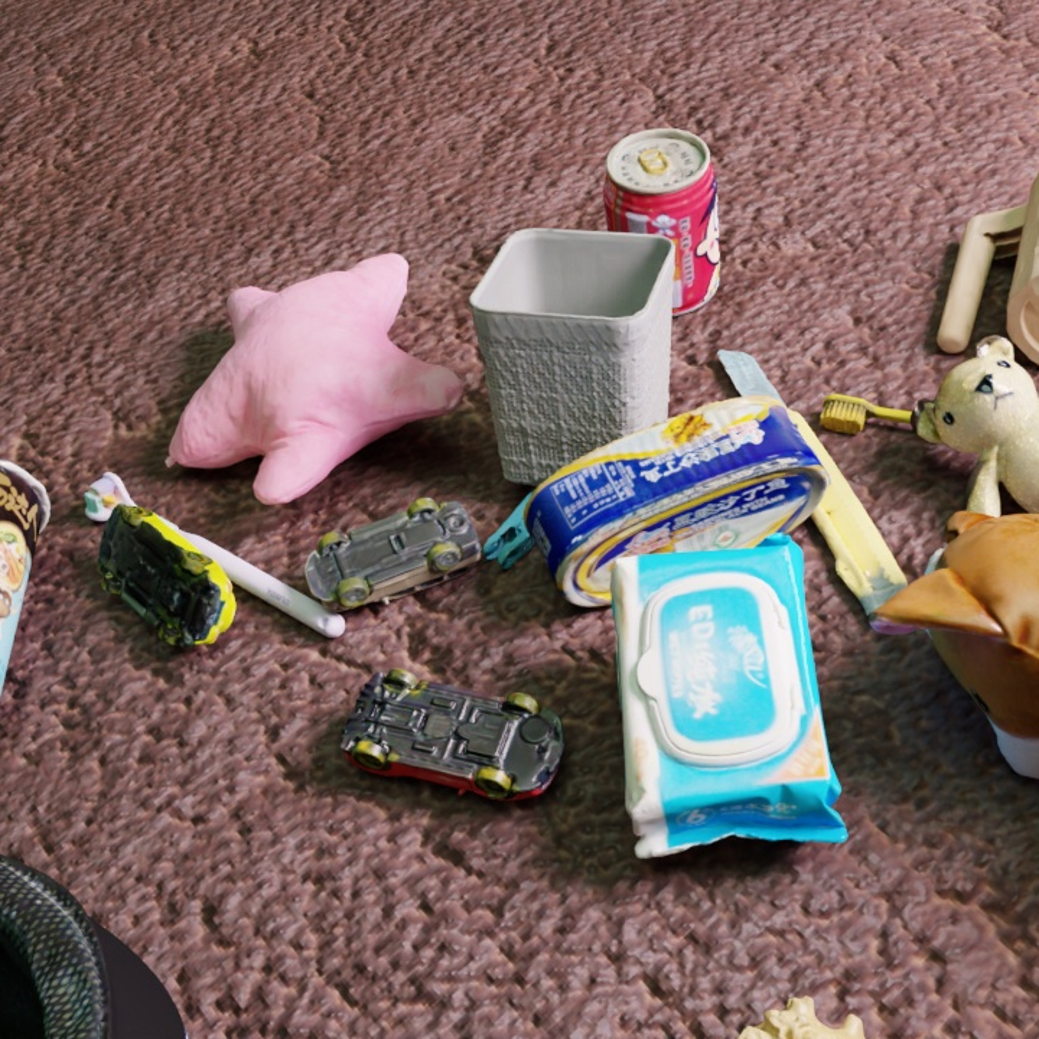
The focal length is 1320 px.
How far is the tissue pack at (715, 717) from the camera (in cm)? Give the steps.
Edge pixels: (701, 551), (744, 838)
Real size ~ 12.8 cm
Size in the image = sqrt((744 - 701)**2 + (838 - 551)**2) = 290 px
Distance = focal length * real size / size in the image = 1320 * 12.8 / 290 = 58.3 cm
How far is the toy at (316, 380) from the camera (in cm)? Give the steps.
Edge pixels: (167, 462), (406, 351)
Real size ~ 15.4 cm
Size in the image = sqrt((406 - 167)**2 + (462 - 351)**2) = 264 px
Distance = focal length * real size / size in the image = 1320 * 15.4 / 264 = 77.0 cm
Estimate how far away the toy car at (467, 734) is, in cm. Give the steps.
Edge pixels: (348, 716), (562, 758)
Real size ~ 10.2 cm
Size in the image = sqrt((562 - 348)**2 + (758 - 716)**2) = 218 px
Distance = focal length * real size / size in the image = 1320 * 10.2 / 218 = 61.8 cm
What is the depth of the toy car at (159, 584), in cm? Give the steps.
Edge pixels: (105, 521), (225, 631)
Real size ~ 8.7 cm
Size in the image = sqrt((225 - 105)**2 + (631 - 521)**2) = 163 px
Distance = focal length * real size / size in the image = 1320 * 8.7 / 163 = 70.5 cm
